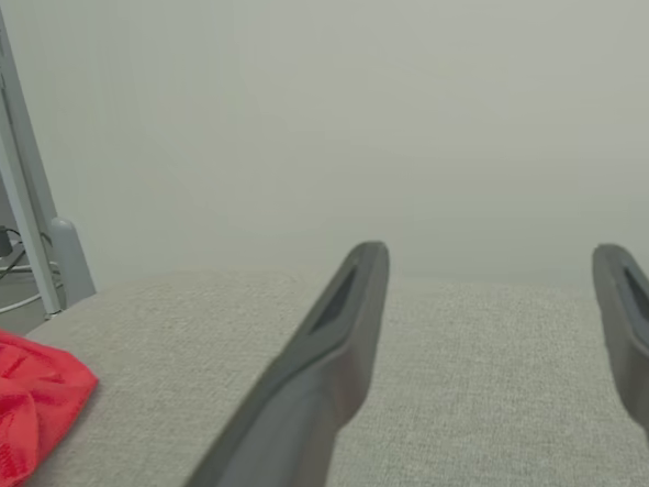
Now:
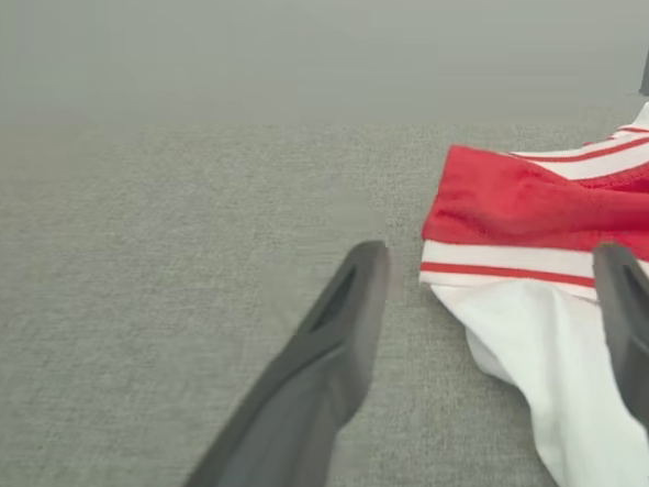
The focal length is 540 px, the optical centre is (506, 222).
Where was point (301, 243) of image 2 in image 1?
[432, 484]
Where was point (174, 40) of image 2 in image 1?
[304, 196]
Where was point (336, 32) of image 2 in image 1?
[448, 200]
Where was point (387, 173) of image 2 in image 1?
[511, 397]
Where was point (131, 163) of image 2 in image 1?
[272, 356]
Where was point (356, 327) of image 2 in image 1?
on the gripper
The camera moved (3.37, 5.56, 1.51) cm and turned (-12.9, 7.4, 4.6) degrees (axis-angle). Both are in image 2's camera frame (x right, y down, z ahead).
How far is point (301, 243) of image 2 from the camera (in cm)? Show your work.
Match in image 1: (432, 484)
Lens distortion: small
Corrected for the turn = (432, 484) rotated by (12.9, -7.4, -4.6) degrees = (384, 358)
Shift in y = 358 - 243 = 115 px
Pixels from centre = 358 - 222 = 136 px
Depth = (focal length · move down - pixels from centre · move ahead) / shift = (540 · 5.56 - 136 · 1.51) / 115 = (3002.4 - 205.36) / 115 = 2797.04 / 115 = 24.3 cm
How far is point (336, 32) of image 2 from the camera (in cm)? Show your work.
Match in image 1: (448, 200)
Lens distortion: small
Corrected for the turn = (448, 200) rotated by (12.9, -7.4, -4.6) degrees = (366, 81)
Shift in y = 81 - 32 = 49 px
Pixels from centre = 81 - 222 = -141 px
Depth = (focal length · move down - pixels from centre · move ahead) / shift = (540 · 5.56 - (-141) · 1.51) / 49 = (3002.4 - (-212.91)) / 49 = 3215.31 / 49 = 65.6 cm
